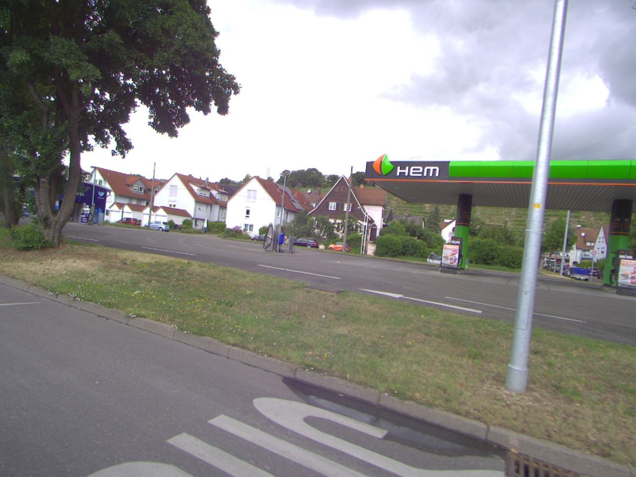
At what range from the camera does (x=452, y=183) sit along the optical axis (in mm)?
20951

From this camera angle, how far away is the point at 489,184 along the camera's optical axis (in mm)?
20261

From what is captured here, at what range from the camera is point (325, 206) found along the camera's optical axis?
59810 millimetres

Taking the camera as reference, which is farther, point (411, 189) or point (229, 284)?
point (411, 189)

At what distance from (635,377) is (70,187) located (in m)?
13.2

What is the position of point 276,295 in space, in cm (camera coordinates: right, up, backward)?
(-86, -111, -796)

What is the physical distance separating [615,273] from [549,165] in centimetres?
1926

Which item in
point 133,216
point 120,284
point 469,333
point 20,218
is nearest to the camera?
point 469,333

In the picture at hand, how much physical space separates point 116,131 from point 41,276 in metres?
7.41

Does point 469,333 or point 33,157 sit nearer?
point 469,333

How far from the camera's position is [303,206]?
72.5 meters

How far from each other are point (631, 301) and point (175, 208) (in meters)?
67.6

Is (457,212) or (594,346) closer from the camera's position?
(594,346)

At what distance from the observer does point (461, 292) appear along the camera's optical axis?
38.8 feet

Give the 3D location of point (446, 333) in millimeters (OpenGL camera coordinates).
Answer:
(1970, -1416, -6144)

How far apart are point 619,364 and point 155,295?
7370 millimetres

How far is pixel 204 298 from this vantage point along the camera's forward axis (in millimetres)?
7407

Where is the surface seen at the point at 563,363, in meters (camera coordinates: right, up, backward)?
(3.26, -1.60, -5.37)

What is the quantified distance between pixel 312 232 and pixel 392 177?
34.3m

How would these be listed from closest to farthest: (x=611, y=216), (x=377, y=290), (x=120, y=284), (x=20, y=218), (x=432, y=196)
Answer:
1. (x=120, y=284)
2. (x=377, y=290)
3. (x=20, y=218)
4. (x=611, y=216)
5. (x=432, y=196)

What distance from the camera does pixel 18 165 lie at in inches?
419

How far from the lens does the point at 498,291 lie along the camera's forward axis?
1332cm

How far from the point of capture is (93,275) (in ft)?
27.6
